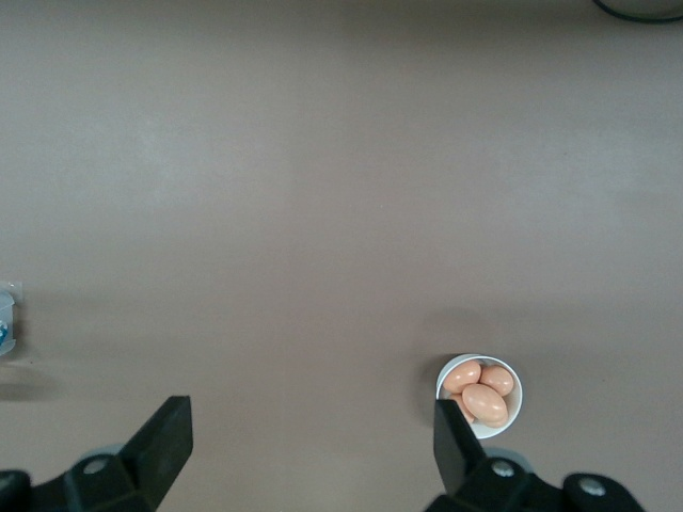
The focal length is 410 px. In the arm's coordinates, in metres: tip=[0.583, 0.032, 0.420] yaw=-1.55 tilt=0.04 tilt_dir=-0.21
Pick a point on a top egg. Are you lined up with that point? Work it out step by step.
Top egg: at (465, 373)
Going straight down, the gripper lands at: (331, 275)
Offset right in the image ≈ 0.182 m
Offset up in the image ≈ -0.133 m
Image right, in the arm's axes = (cos(yaw), sin(yaw)) = (cos(-1.55), sin(-1.55)) = (0.021, -1.000)
Image up, in the arm's axes = (-sin(yaw), cos(yaw)) = (1.000, 0.021)
Move = offset right × image right + offset up × image up = 0.182 × (0.021, -1.000) + (-0.133) × (1.000, 0.021) = (-0.129, -0.185) m
New position = tip + move = (0.583, 0.032) + (-0.129, -0.185) = (0.454, -0.153) m
Distance to move = √((-0.129)² + (-0.185)²) = 0.226 m
Lined up (within 0.02 m)? 0.226 ≥ 0.02, so no
